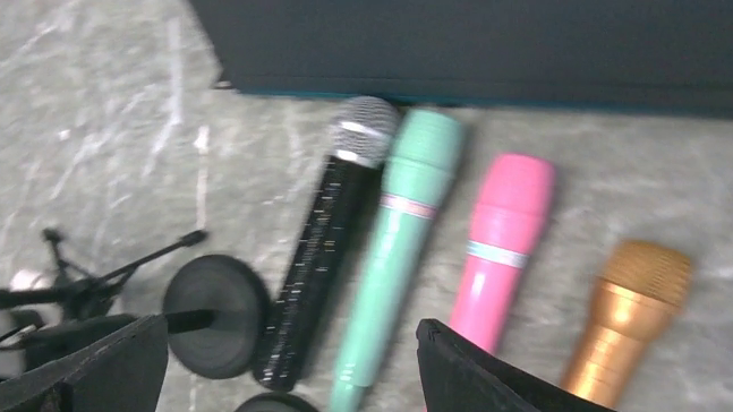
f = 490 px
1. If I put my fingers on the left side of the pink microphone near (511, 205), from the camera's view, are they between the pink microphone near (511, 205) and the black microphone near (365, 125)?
Yes
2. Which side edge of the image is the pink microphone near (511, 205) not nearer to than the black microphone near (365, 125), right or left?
Left
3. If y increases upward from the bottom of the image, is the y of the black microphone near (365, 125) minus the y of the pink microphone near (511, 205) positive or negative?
Positive
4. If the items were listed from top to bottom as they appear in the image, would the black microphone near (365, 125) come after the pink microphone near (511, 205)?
No
